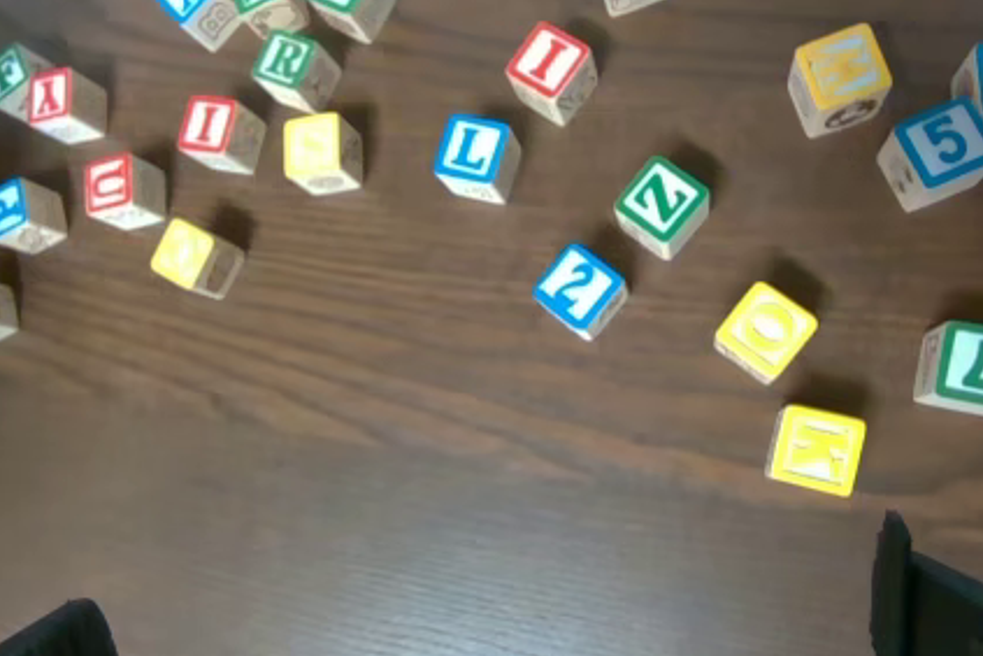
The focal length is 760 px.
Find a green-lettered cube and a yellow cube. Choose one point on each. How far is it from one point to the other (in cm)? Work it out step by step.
Green-lettered cube: pixel (974, 354), depth ~ 28.3 cm
Yellow cube: pixel (819, 436), depth ~ 29.5 cm
Difference in the image plane ~ 6.3 cm
Depth difference = 29.5 - 28.3 = 1.2 cm
Total distance = sqrt(difference in the image plane**2 + depth difference**2) = sqrt(6.3**2 + 1.2**2) = 6.4 cm
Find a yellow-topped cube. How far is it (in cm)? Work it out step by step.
Position in the image: (840, 82)
Opposite edges: (822, 38), (856, 124)
Size in pixels = sqrt((856 - 822)**2 + (124 - 38)**2) = 92 px
Real size ~ 4.0 cm
Depth = focal length * real size / size in pixels = 760 * 4.0 / 92 = 33.0 cm
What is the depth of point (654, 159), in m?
0.327
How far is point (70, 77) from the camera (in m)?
0.428
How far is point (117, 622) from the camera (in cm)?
41.0
